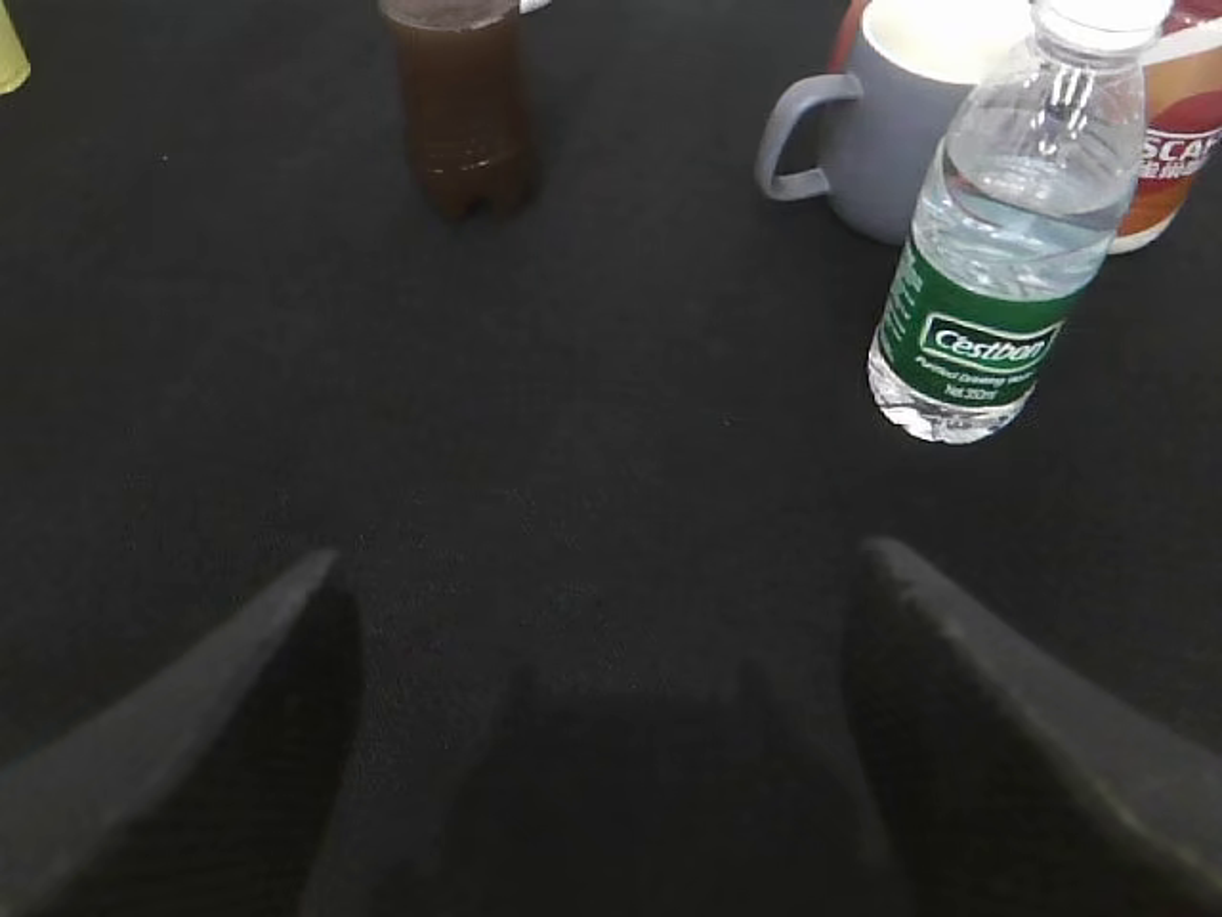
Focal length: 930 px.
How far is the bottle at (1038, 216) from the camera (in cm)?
27.0
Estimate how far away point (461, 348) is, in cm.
37.4
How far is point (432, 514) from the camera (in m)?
0.327
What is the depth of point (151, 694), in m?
0.085
